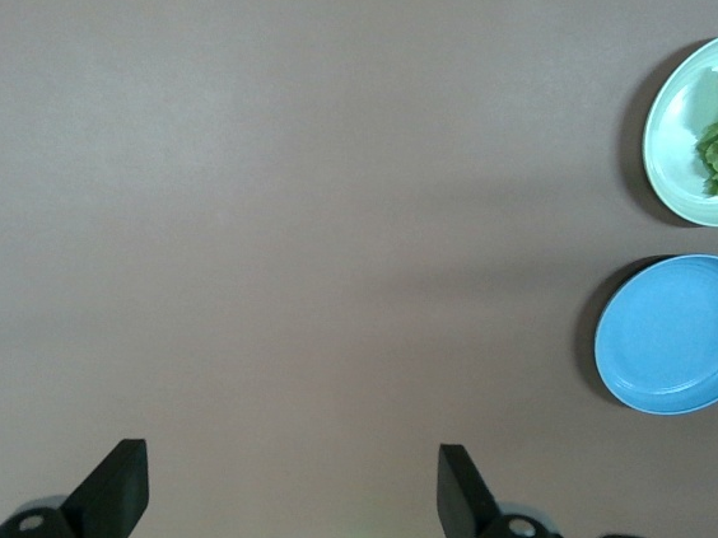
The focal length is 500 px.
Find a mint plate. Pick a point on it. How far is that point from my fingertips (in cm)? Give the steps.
Where the fingertips would meet: at (293, 467), depth ≈ 16.4 cm
Mint plate: at (676, 137), depth ≈ 52.3 cm
Ahead = object depth − fingertip depth = 52.3 − 16.4 = 35.9 cm
Right of the fingertips ≈ 38.6 cm
Down from the fingertips ≈ -21.6 cm
Total distance = √(ahead² + right² + down²) = √(35.9² + 38.6² + (-21.6)²) = 57.0 cm
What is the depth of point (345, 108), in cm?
52.6
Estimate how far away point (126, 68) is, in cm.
51.7
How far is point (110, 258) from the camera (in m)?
0.569
